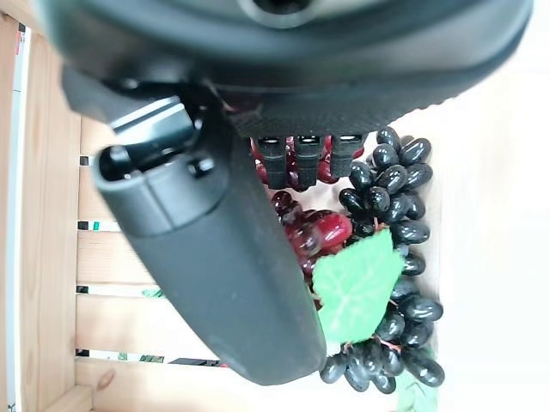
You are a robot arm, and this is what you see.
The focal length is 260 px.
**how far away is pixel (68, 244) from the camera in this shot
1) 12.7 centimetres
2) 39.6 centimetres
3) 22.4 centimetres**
3

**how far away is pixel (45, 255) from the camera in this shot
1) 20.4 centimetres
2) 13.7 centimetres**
1

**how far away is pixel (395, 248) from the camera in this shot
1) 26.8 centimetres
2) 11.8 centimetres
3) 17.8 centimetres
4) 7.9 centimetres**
3

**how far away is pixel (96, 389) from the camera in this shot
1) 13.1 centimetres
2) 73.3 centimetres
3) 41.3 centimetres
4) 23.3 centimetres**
4

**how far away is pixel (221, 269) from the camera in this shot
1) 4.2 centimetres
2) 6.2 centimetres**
2

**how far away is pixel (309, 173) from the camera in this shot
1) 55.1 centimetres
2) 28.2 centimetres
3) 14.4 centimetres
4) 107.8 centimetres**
3

